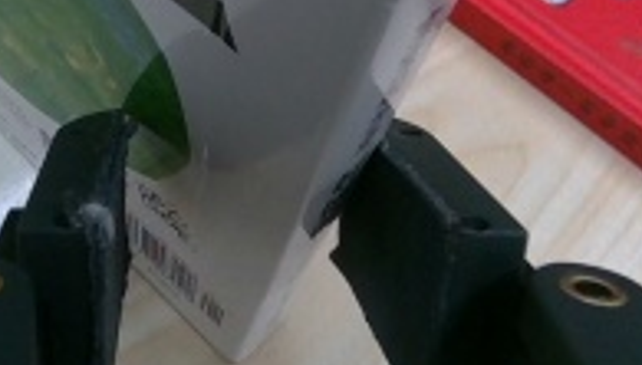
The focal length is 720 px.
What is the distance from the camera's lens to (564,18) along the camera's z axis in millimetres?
196

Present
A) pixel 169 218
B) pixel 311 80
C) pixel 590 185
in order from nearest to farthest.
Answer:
1. pixel 311 80
2. pixel 169 218
3. pixel 590 185

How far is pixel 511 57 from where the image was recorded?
0.642 ft

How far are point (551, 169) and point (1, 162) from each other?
130 millimetres

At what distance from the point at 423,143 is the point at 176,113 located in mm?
31

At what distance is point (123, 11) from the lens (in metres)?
0.08

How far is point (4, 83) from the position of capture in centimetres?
13.1

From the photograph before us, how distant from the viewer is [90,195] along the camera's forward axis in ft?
0.24

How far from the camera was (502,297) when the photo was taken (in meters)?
0.08

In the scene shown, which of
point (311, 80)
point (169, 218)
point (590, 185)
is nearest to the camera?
point (311, 80)

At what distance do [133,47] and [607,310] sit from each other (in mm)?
56

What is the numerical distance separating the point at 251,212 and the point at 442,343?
1.03 inches

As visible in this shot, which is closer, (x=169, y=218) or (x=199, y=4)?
(x=199, y=4)

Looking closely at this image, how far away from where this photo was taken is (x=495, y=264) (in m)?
0.08

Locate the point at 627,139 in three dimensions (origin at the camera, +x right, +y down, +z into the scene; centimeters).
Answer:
(7.1, -1.1, 18.9)

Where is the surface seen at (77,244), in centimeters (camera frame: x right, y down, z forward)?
(-2.4, 0.6, 6.8)

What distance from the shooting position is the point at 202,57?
7.6cm

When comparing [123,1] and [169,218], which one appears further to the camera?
[169,218]

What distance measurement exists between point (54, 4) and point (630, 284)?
0.07m

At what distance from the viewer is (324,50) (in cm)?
6.6

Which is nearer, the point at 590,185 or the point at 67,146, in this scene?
the point at 67,146

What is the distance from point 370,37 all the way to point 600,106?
0.14 m

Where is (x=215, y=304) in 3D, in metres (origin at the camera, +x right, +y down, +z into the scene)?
(-0.018, 0.020, 0.121)
